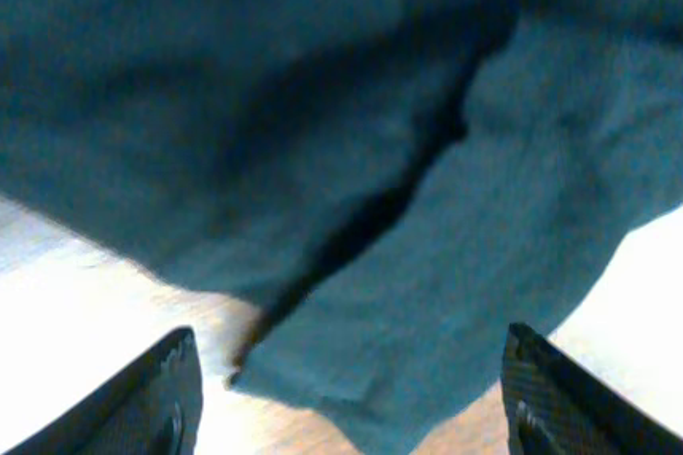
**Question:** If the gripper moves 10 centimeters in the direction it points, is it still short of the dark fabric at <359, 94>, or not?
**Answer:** No.

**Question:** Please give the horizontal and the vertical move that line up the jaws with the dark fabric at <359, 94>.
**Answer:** 0.2 centimeters right, 3.7 centimeters up.

